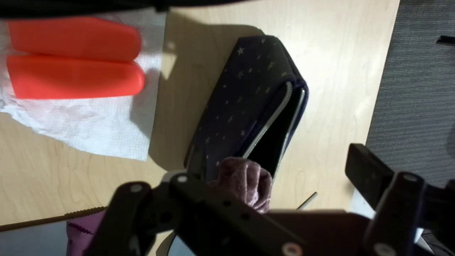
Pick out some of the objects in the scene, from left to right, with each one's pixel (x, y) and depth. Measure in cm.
1. red plastic handle: [36, 77]; 24.2 cm
2. purple fabric pouch: [80, 231]; 33.3 cm
3. red plastic handle: [89, 38]; 23.8 cm
4. white paper towel: [122, 127]; 29.3 cm
5. pink velvet scrunchie: [250, 183]; 17.2 cm
6. purple fabric pouch: [255, 106]; 19.8 cm

